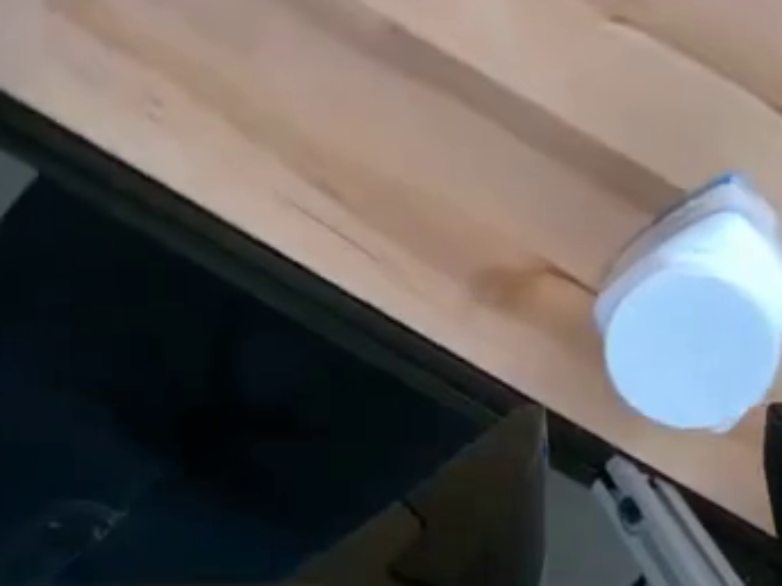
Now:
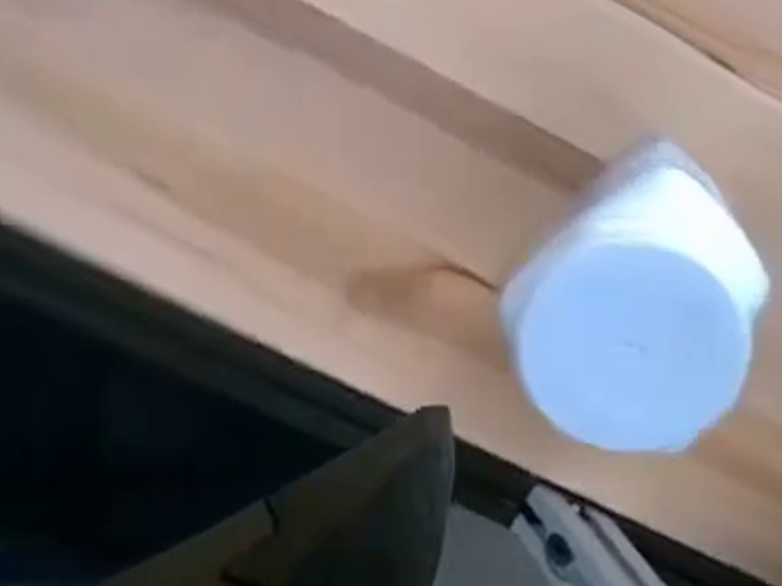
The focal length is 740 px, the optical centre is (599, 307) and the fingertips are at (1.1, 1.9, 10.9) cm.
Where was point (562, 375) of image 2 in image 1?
[634, 369]
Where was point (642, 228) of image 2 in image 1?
[706, 261]
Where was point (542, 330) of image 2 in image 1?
[624, 336]
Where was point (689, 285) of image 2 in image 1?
[738, 311]
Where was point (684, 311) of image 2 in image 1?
[731, 332]
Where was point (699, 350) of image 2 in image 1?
[738, 361]
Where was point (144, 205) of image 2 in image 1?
[318, 209]
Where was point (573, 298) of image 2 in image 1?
[650, 314]
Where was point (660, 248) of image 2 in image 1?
[718, 279]
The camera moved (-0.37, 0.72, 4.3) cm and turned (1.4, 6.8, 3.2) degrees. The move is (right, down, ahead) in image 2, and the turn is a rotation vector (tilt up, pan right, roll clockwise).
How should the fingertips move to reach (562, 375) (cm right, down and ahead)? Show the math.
Same point in image 1: (634, 369)
Lens distortion: small, but the shift is too small to rely on once the turn is undone
Estimated depth ≈ 12.8 cm
Right of the camera = (x - centre x) × depth / focal length = (562 - 599) × 12.8 / 740 = -0.6 cm
Down from the camera = (y - centre y) × depth / focal length = (375 - 307) × 12.8 / 740 = 1.2 cm
From the fingertips = (right, down, depth) - fingertips = (-0.6, 1.2, 12.8) - (1.1, 1.9, 10.9) = (-1.7, -0.7, 1.9) cm
If I closed now, would that point be between the fingertips? no
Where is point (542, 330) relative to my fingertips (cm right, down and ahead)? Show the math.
Same point in image 1: (624, 336)
Lens distortion: small
Corrected for the turn = (624, 336) rotated by (-1.4, -6.8, -3.2) degrees = (538, 355)
Disparity in y = 355 - 330 = 25 px
Pixels from centre = 355 - 307 = 48 px
Depth = (focal length × move down - pixels from centre × move ahead) / disparity = (740 × 0.72 - 48 × 4.3) / 25 = (532.8 - 206.4) / 25 = 326.4 / 25 = 13.1 cm
Right of the camera = (x - centre x) × depth / focal length = (542 - 599) × 13.1 / 740 = -1.0 cm
Down from the camera = (y - centre y) × depth / focal length = (330 - 307) × 13.1 / 740 = 0.4 cm
From the fingertips = (right, down, depth) - fingertips = (-1.0, 0.4, 13.1) - (1.1, 1.9, 10.9) = (-2.1, -1.5, 2.2) cm
If I closed now, would that point be between the fingertips? no
